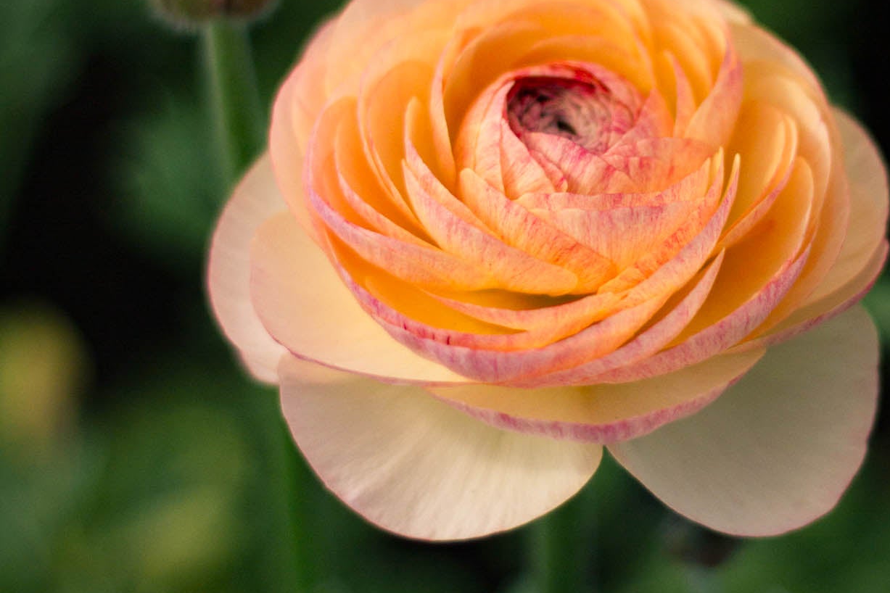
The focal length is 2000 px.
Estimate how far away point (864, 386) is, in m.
0.250
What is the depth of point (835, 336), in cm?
25.5
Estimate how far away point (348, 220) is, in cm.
24.3
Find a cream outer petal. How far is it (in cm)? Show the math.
Position in the image: (423, 456)
Opposite edges: (284, 415), (565, 499)
Span in the image = sqrt((565 - 284)^2 + (499 - 415)^2) = 293 px
Physical span ≈ 3.5 cm
Depth = focal length * physical span / span in the image = 2000 * 3.5 / 293 = 23.9 cm
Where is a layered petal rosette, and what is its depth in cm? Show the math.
Position in the image: (557, 250)
Opposite edges: (236, 196), (867, 321)
Span in the image = sqrt((867 - 236)^2 + (321 - 196)^2) = 643 px
Physical span ≈ 7.9 cm
Depth = focal length * physical span / span in the image = 2000 * 7.9 / 643 = 24.6 cm
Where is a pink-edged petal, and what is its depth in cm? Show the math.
Position in the image: (600, 404)
Opposite edges: (431, 394), (757, 358)
Span in the image = sqrt((757 - 431)^2 + (394 - 358)^2) = 328 px
Physical span ≈ 3.9 cm
Depth = focal length * physical span / span in the image = 2000 * 3.9 / 328 = 23.8 cm
